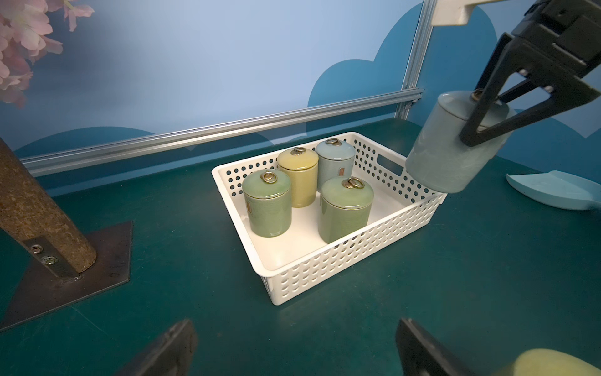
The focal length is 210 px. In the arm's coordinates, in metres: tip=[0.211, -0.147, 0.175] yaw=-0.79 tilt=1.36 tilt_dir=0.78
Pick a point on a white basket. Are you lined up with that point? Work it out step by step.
White basket: at (320, 266)
Where the gripper would land if lowered straight down: below the picture
Gap right in the picture ≈ 0.027 m
Gap up in the picture ≈ 0.114 m
Picture right, in the arm's axes = (cos(yaw), sin(yaw)) = (cos(-0.79), sin(-0.79)) = (0.704, -0.710)
Picture up, in the arm's axes = (-sin(yaw), cos(yaw)) = (0.710, 0.704)
Move = gap right * picture right + gap up * picture up = 0.027 * (0.704, -0.710) + 0.114 * (0.710, 0.704) = (0.100, 0.061) m
New position = tip + move = (0.211, -0.147) + (0.100, 0.061) = (0.311, -0.086) m
Length of the move = sqrt(0.100^2 + 0.061^2) = 0.117 m
Lined up (within 0.02 m)? 0.117 >= 0.02, so no
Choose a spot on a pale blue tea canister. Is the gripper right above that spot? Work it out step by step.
Pale blue tea canister: at (448, 155)
Where the gripper would land if lowered straight down: below the picture
Gap right in the picture ≈ 0.165 m
Gap up in the picture ≈ 0.164 m
Picture right, in the arm's axes = (cos(yaw), sin(yaw)) = (cos(-0.79), sin(-0.79)) = (0.704, -0.710)
Picture up, in the arm's axes = (-sin(yaw), cos(yaw)) = (0.710, 0.704)
Move = gap right * picture right + gap up * picture up = 0.165 * (0.704, -0.710) + 0.164 * (0.710, 0.704) = (0.233, -0.002) m
New position = tip + move = (0.211, -0.147) + (0.233, -0.002) = (0.444, -0.149) m
Length of the move = sqrt(0.233^2 + (-0.002)^2) = 0.233 m
Lined up (within 0.02 m)? 0.233 >= 0.02, so no
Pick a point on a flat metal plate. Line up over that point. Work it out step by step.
Flat metal plate: at (100, 260)
Where the gripper would land if lowered straight down: below the picture
Gap right in the picture ≈ -0.301 m
Gap up in the picture ≈ 0.156 m
Picture right, in the arm's axes = (cos(yaw), sin(yaw)) = (cos(-0.79), sin(-0.79)) = (0.704, -0.710)
Picture up, in the arm's axes = (-sin(yaw), cos(yaw)) = (0.710, 0.704)
Move = gap right * picture right + gap up * picture up = -0.301 * (0.704, -0.710) + 0.156 * (0.710, 0.704) = (-0.101, 0.324) m
New position = tip + move = (0.211, -0.147) + (-0.101, 0.324) = (0.110, 0.177) m
Length of the move = sqrt((-0.101)^2 + 0.324^2) = 0.339 m
Lined up to begin with (within 0.02 m)? 0.339 >= 0.02, so no
